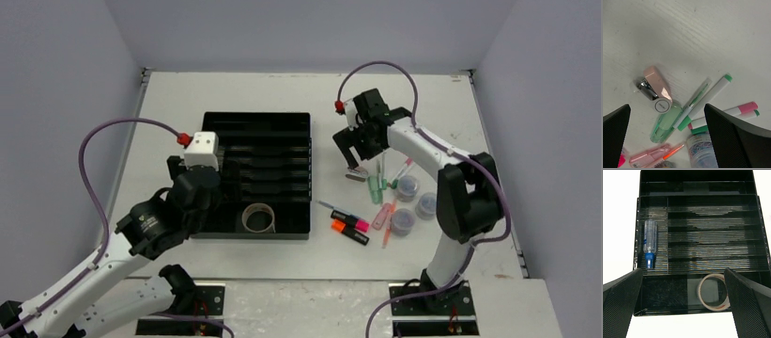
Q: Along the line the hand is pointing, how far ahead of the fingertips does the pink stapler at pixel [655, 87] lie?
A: Approximately 3.7 centimetres
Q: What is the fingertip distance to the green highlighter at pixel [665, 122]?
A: Approximately 8.8 centimetres
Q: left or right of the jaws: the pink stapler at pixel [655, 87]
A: Left
